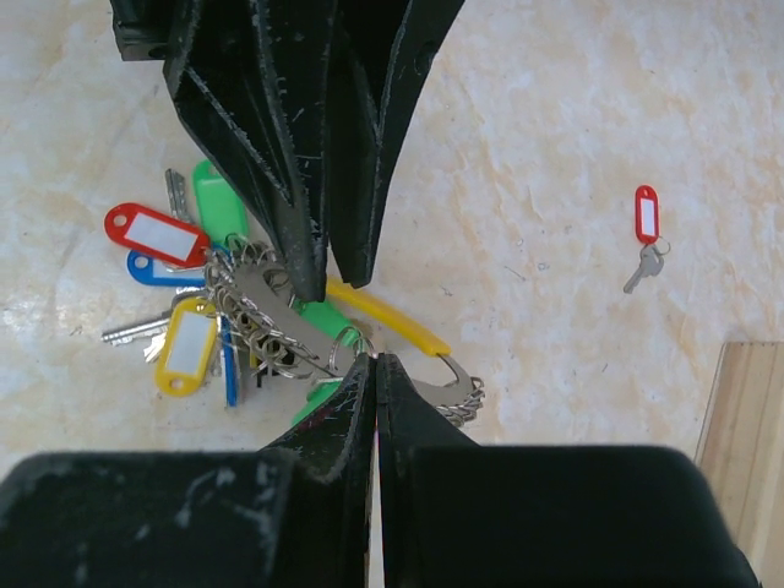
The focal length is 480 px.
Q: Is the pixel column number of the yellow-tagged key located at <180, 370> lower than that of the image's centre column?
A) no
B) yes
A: B)
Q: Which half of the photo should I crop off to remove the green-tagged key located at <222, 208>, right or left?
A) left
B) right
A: A)
